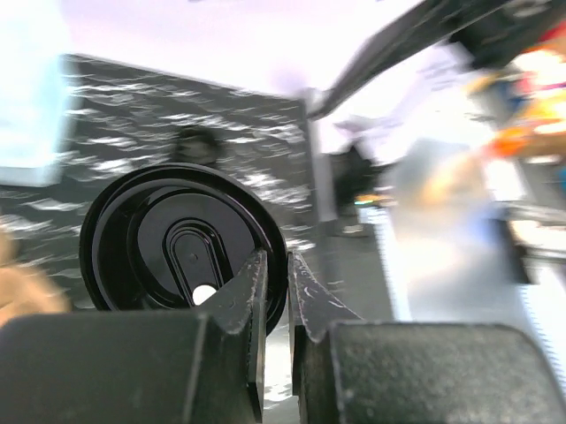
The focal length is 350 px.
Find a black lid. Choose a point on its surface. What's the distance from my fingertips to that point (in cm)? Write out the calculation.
Where the fingertips would meet: at (279, 260), depth ≈ 14.9 cm
Black lid: at (173, 229), depth ≈ 15.0 cm
Ahead = object depth − fingertip depth = 15.0 − 14.9 = 0.1 cm
Right of the fingertips ≈ -4.6 cm
Down from the fingertips ≈ -1.3 cm
Total distance = √(ahead² + right² + down²) = √(0.1² + (-4.6)² + (-1.3)²) = 4.8 cm
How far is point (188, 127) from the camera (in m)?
0.582
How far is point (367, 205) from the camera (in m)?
0.722
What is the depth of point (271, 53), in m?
0.775
